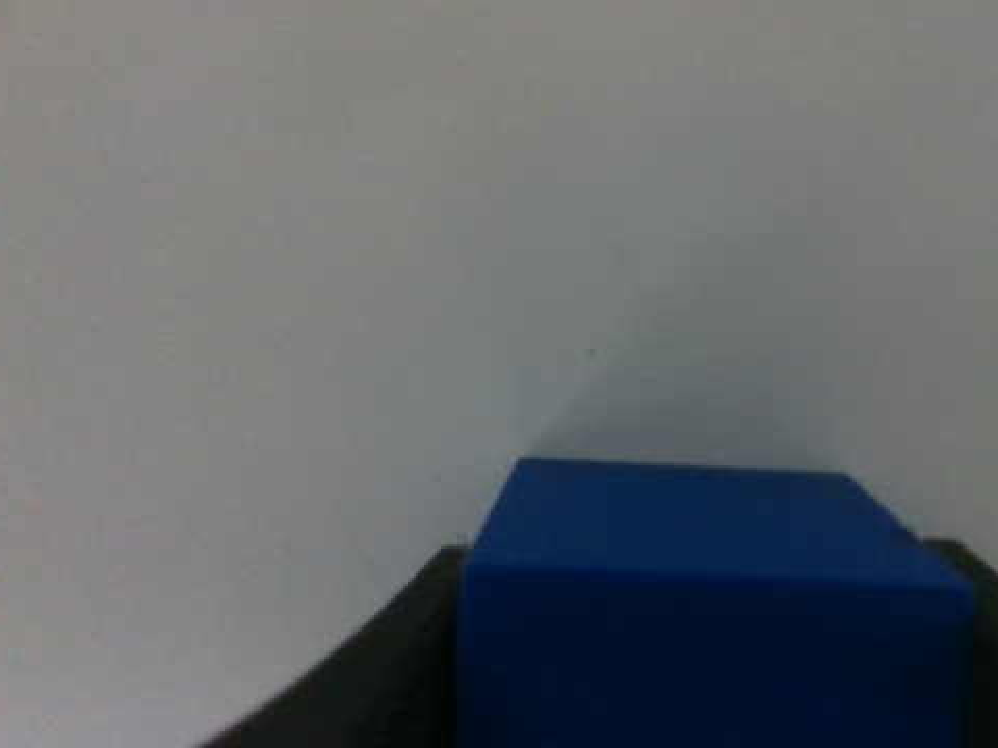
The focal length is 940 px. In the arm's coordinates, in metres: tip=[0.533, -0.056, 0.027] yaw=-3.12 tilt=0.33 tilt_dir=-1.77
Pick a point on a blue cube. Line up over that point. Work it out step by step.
Blue cube: pixel (707, 605)
Going straight down, the gripper lands at: (684, 632)
Gap right in the picture ≈ -0.001 m
Gap up in the picture ≈ 0.009 m
Picture right, in the arm's axes = (cos(yaw), sin(yaw)) = (cos(-3.12), sin(-3.12)) = (-1.000, -0.022)
Picture up, in the arm's axes = (-sin(yaw), cos(yaw)) = (0.022, -1.000)
Move = gap right × picture right + gap up × picture up = -0.001 × (-1.000, -0.022) + 0.009 × (0.022, -1.000) = (0.001, -0.009) m
Target = tip + move = (0.533, -0.056) + (0.001, -0.009) = (0.534, -0.065) m
Length of the move = √(0.001² + (-0.009)²) = 0.009 m
Already lined up (within 0.02 m)? 0.009 < 0.02, so yes
